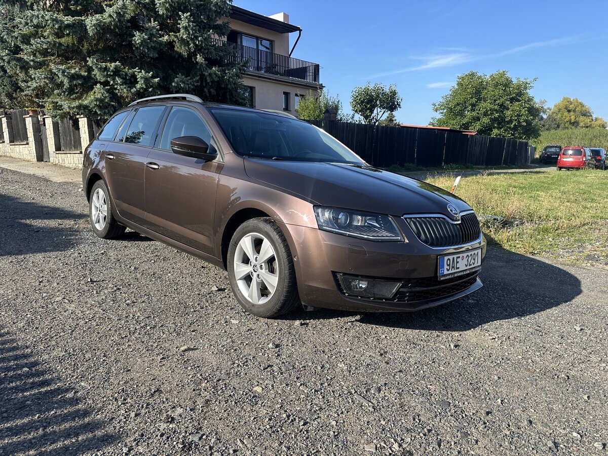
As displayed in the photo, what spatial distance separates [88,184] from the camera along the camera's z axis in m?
5.63

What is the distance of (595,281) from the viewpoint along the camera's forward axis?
15.0 feet

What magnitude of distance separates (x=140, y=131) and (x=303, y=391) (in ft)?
12.0

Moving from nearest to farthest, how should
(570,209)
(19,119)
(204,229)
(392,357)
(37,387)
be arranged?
(37,387) < (392,357) < (204,229) < (570,209) < (19,119)

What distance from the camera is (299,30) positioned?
2722 centimetres

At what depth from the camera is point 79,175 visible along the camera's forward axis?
501 inches

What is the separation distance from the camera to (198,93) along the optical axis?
13.8m

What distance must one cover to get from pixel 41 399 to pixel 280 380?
1.23 meters

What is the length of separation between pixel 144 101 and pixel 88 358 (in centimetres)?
351

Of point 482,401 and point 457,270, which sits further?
point 457,270

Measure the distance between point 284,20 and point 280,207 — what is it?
28387mm

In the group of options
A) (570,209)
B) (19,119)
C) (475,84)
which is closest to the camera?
(570,209)

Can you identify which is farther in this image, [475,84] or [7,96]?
[475,84]

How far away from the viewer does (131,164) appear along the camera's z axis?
4.62 m

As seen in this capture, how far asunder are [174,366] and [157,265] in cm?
211

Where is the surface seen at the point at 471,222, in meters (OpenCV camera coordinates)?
(1.37, -0.05, 3.50)

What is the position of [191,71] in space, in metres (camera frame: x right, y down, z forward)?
(-3.42, -4.76, 12.99)

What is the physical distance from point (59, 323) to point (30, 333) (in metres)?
0.21

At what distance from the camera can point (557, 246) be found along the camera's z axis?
5.99m

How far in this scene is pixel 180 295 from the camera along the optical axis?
3684mm

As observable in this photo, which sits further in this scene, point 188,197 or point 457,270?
point 188,197

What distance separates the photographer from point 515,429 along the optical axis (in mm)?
2107

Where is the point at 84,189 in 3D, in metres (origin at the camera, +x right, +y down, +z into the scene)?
(-2.95, -0.52, 5.75)
